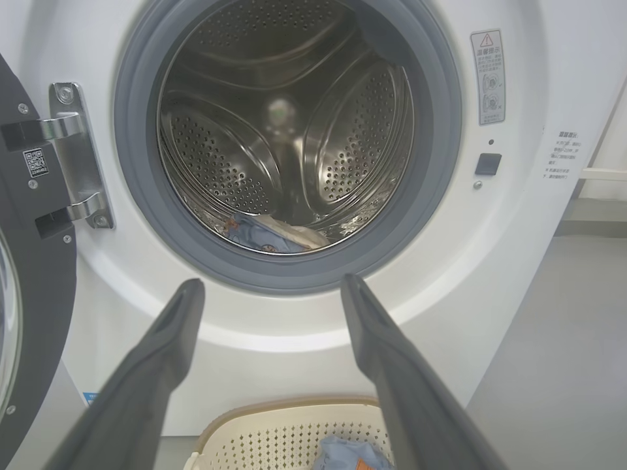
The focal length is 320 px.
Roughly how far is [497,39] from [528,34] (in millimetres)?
24

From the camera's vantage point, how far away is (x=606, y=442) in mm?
573

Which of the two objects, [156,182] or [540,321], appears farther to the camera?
[540,321]

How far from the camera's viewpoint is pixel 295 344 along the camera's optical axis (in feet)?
1.358

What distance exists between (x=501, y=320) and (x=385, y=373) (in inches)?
16.88

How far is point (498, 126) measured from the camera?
13.10 inches

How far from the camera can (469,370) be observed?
46.9 cm

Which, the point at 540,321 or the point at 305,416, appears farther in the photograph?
the point at 540,321

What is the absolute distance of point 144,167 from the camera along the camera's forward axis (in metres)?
0.303

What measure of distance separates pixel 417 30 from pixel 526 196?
0.199 metres

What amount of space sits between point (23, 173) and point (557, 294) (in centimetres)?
118.5

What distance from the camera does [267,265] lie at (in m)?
0.395

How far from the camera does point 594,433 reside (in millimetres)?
588

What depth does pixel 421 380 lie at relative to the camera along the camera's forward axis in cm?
6.7

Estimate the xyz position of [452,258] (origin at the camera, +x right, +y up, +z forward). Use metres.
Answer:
(0.162, -0.028, 0.390)

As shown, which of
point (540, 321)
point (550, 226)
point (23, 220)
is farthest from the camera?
point (540, 321)

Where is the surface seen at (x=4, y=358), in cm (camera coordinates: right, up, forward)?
(-17.6, -7.0, 15.7)
